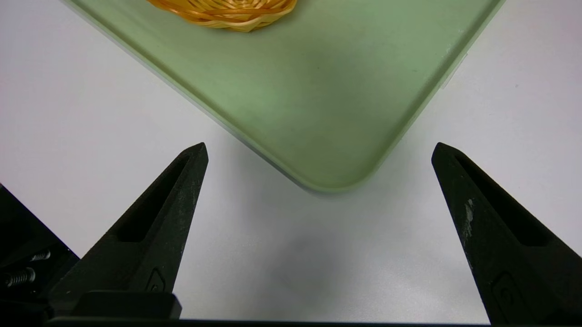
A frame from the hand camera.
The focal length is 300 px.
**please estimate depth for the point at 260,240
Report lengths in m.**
0.199 meters

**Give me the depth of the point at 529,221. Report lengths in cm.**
7.6 centimeters

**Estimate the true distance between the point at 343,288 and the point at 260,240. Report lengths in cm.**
6.2 centimeters

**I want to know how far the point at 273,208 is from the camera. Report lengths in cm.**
20.1 centimeters

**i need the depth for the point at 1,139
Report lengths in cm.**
22.9 centimeters

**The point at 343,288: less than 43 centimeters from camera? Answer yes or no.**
Yes

